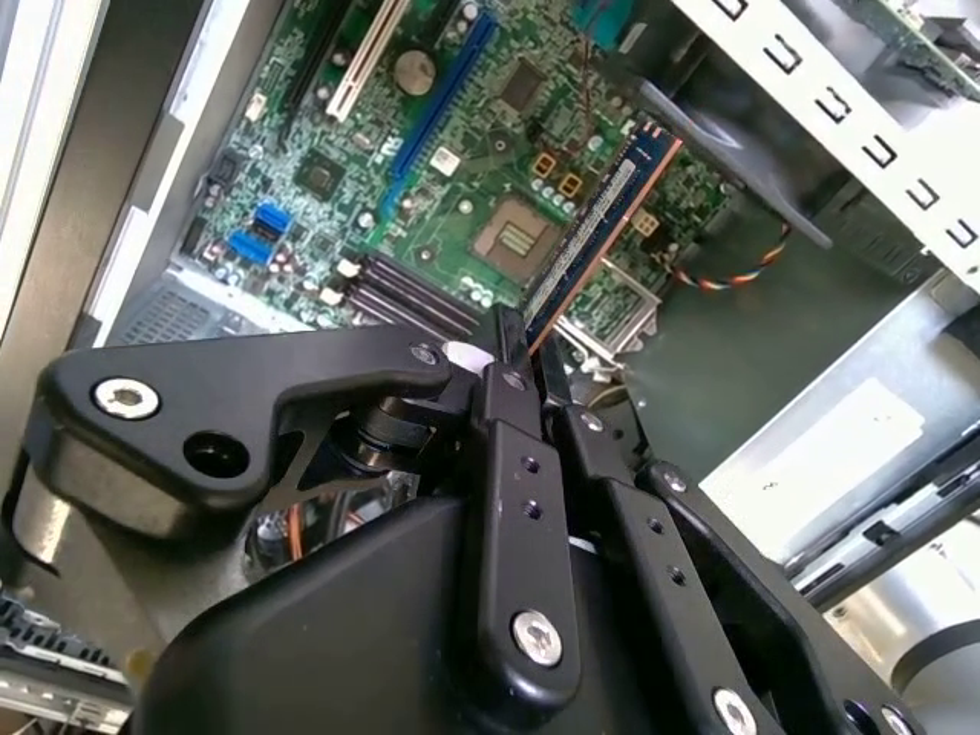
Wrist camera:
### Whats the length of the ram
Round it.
2 inches

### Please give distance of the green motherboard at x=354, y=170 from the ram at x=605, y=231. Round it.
9 inches

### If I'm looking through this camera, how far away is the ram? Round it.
5 inches

